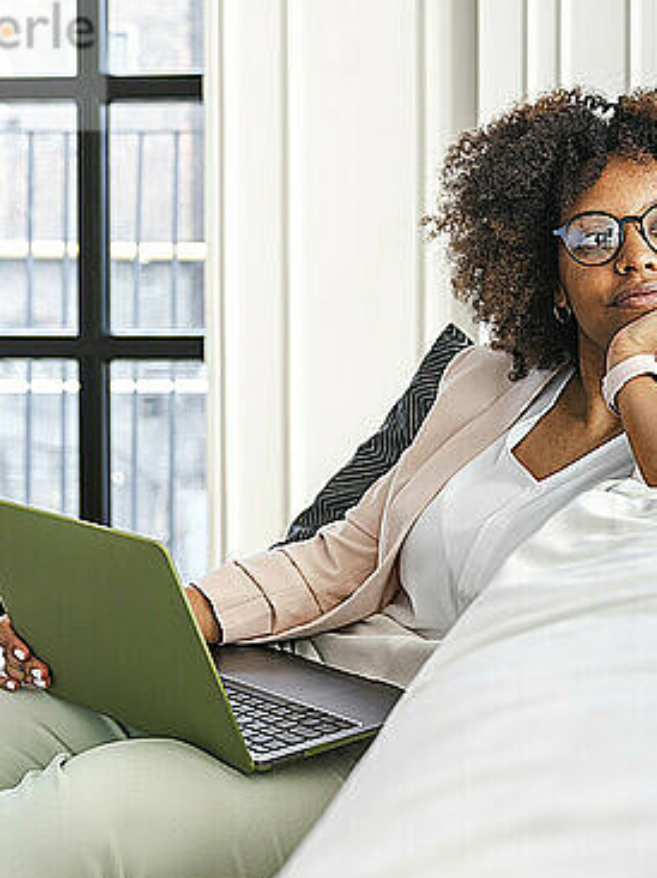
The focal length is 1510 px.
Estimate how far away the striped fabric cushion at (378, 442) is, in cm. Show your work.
Edge pixels: (461, 329), (293, 543)
Actual span ≈ 37.5 cm
Apparent span = √((461 − 293)² + (543 − 329)²) = 272 px
Depth = focal length × actual span ÷ apparent span = 1510 × 37.5 ÷ 272 = 208.2 cm
